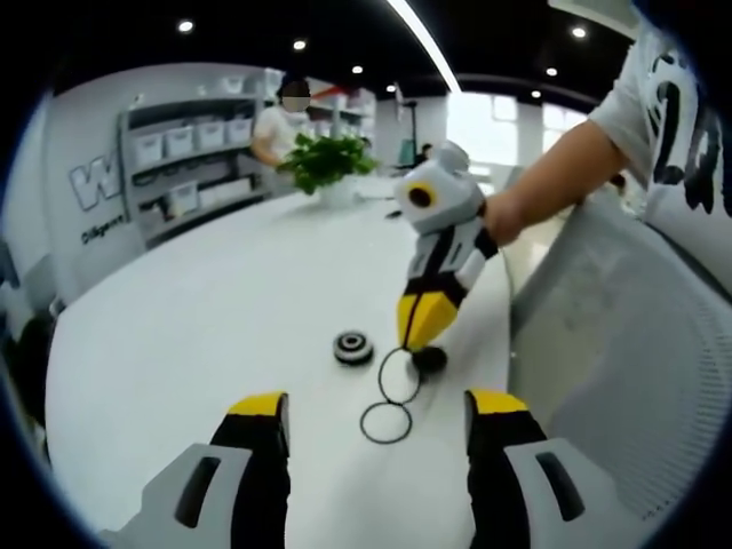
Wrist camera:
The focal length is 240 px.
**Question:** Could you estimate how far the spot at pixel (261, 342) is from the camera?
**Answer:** 10.8 inches

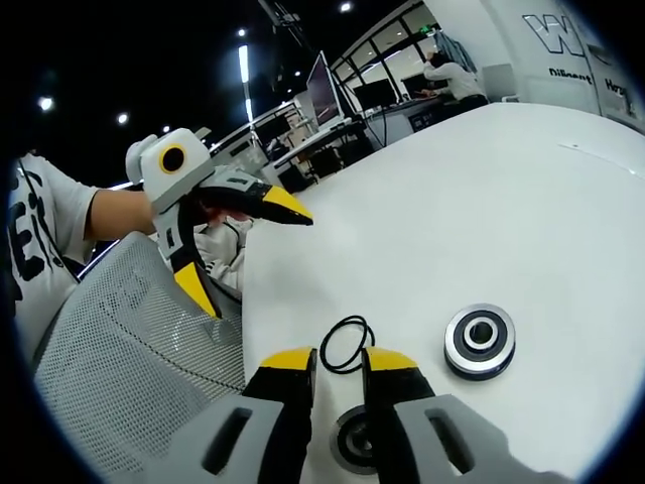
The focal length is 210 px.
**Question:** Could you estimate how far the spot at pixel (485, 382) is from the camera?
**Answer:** 3.0 inches

